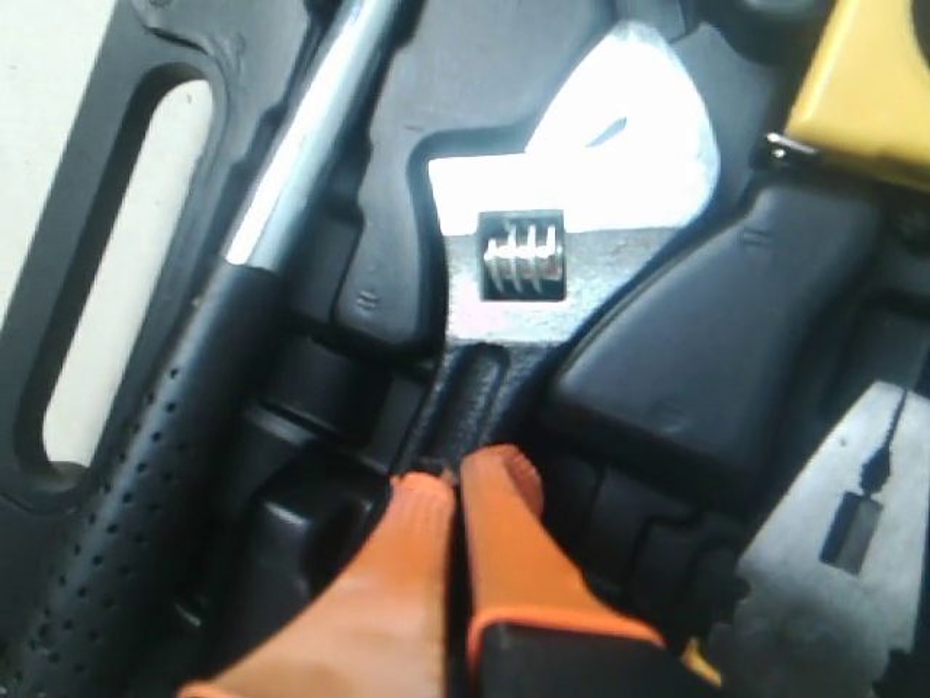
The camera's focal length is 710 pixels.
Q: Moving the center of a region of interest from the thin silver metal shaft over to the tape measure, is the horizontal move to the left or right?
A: right
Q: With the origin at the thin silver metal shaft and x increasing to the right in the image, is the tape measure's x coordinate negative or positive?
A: positive
